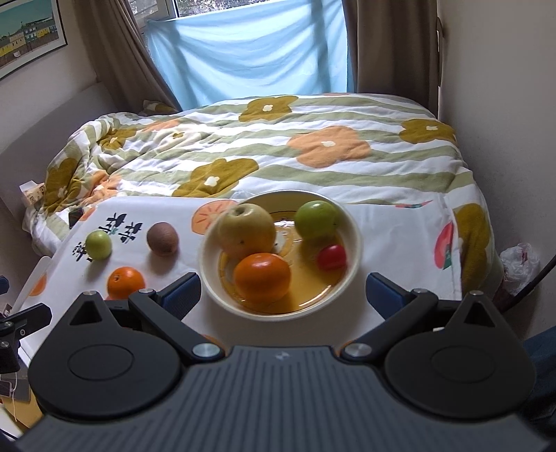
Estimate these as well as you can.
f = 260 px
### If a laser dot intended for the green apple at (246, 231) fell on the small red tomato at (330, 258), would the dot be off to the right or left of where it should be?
right

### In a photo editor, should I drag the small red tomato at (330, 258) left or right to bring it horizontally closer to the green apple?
left

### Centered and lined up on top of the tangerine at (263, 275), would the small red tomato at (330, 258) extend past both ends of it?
no

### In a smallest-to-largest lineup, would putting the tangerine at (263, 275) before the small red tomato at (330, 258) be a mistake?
yes

